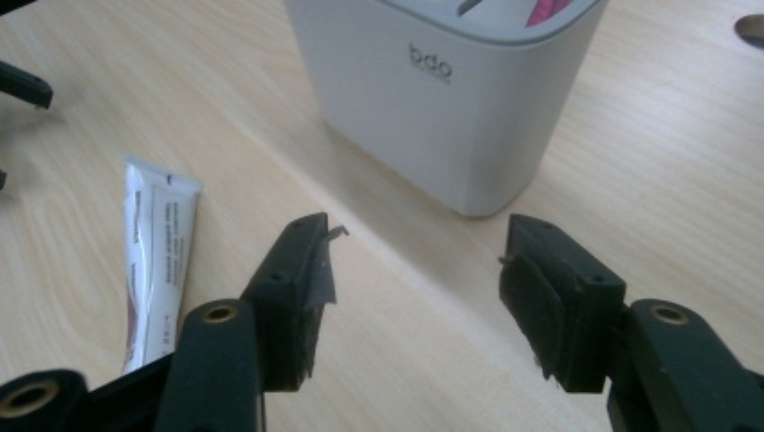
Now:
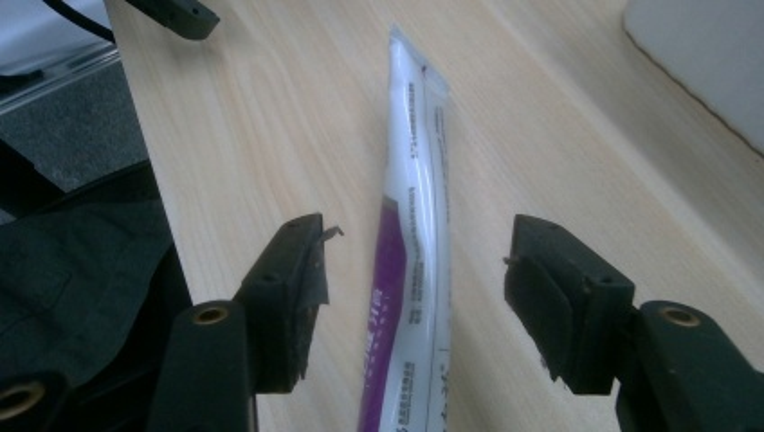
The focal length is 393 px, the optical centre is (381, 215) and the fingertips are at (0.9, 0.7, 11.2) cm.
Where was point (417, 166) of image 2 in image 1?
[141, 248]
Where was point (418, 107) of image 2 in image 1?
[144, 206]
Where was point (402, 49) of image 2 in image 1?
[135, 169]
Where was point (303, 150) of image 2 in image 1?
[87, 258]
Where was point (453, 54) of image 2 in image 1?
[206, 161]
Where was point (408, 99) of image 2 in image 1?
[135, 203]
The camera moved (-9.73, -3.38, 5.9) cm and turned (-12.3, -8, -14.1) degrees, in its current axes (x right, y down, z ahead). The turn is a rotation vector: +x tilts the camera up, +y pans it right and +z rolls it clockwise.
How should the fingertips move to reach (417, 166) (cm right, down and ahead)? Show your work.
Match in image 1: (141, 248)
Lens distortion: small
Without the rotation = (141, 248) rotated by (12.3, 8, 14.1) degrees = (216, 114)
Shift in x = 216 - 417 = -201 px
Pixels from centre = 216 - 381 = -165 px
Depth = (focal length × move right - pixels from centre × move ahead) / shift = (393 × (-9.73) - (-165) × 5.9) / (-201) = (-3823.89 - (-973.5)) / (-201) = -2850.39 / (-201) = 14.2 cm
Right of the camera = (x - centre x) × depth / focal length = (417 - 381) × 14.2 / 393 = 1.3 cm
Down from the camera = (y - centre y) × depth / focal length = (166 - 215) × 14.2 / 393 = -1.8 cm
Offset = (right, down, depth) - fingertips = (1.3, -1.8, 14.2) - (0.9, 0.7, 11.2) = (0.4, -2.5, 3.0) cm
Is that point where the fingertips would close? no
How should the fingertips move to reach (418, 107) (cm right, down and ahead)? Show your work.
Match in image 1: (144, 206)
Lens distortion: small
Without the rotation = (144, 206) rotated by (12.3, 8, 14.1) degrees = (224, 74)
Shift in x = 224 - 418 = -194 px
Pixels from centre = 224 - 381 = -157 px
Depth = (focal length × move right - pixels from centre × move ahead) / shift = (393 × (-9.73) - (-157) × 5.9) / (-194) = (-3823.89 - (-926.3)) / (-194) = -2897.59 / (-194) = 14.9 cm
Right of the camera = (x - centre x) × depth / focal length = (418 - 381) × 14.9 / 393 = 1.4 cm
Down from the camera = (y - centre y) × depth / focal length = (107 - 215) × 14.9 / 393 = -4.1 cm
Offset = (right, down, depth) - fingertips = (1.4, -4.1, 14.9) - (0.9, 0.7, 11.2) = (0.5, -4.8, 3.7) cm
Is that point where the fingertips would close? no
